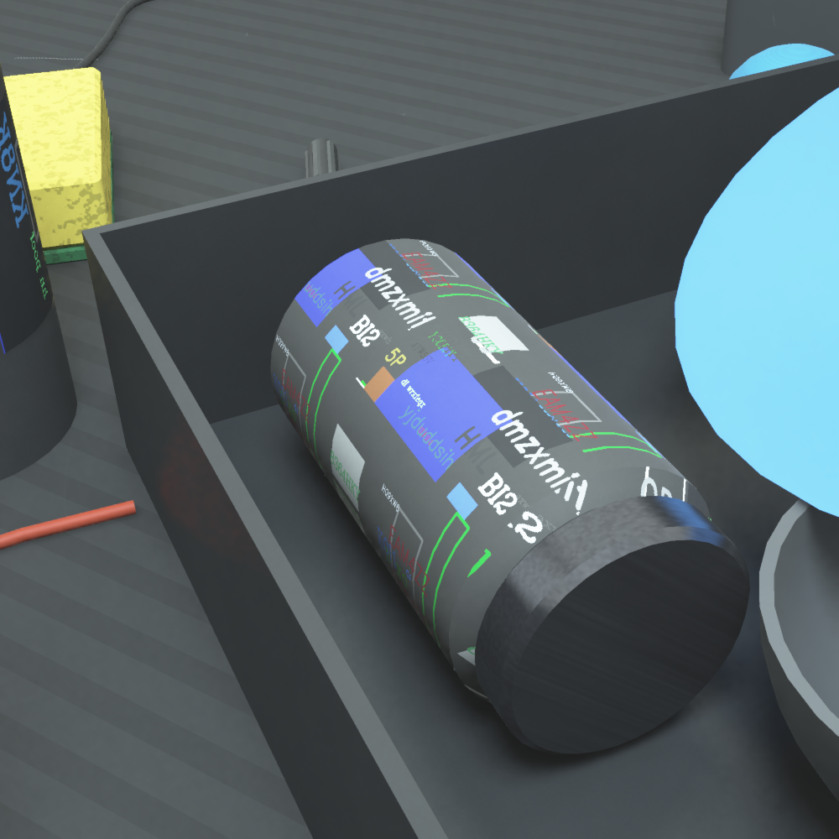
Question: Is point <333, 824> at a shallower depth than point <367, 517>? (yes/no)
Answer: Yes

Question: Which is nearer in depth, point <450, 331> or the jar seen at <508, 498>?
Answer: The jar seen at <508, 498>.

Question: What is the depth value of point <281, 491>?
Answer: Around 390 mm.

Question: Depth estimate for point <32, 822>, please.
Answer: That's 303 mm.

